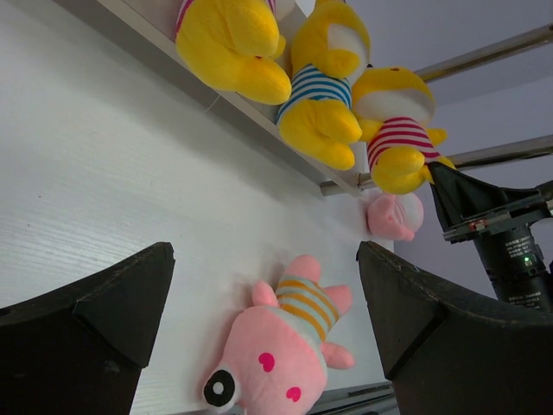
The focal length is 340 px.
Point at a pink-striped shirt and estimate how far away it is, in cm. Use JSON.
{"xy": [402, 130], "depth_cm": 40.9}
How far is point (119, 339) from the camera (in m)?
0.10
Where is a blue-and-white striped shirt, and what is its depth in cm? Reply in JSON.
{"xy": [312, 84], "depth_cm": 33.2}
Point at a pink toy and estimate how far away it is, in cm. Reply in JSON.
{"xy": [270, 372], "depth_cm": 29.6}
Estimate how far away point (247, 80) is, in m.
0.26
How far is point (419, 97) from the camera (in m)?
0.42
